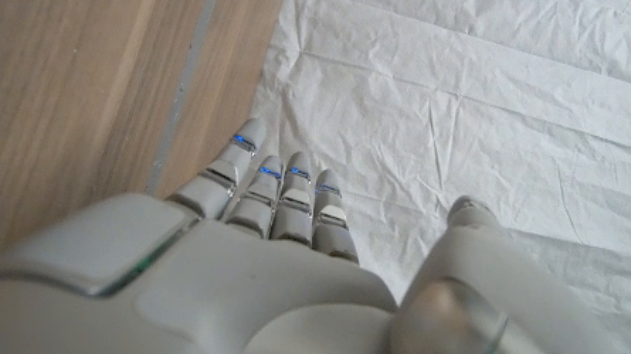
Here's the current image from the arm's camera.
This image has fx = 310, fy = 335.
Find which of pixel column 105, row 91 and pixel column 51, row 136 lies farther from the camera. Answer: That would be pixel column 105, row 91.
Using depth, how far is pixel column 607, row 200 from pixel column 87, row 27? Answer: About 78.9 cm apart.
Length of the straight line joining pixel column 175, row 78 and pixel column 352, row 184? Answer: Looks like 33.0 cm.
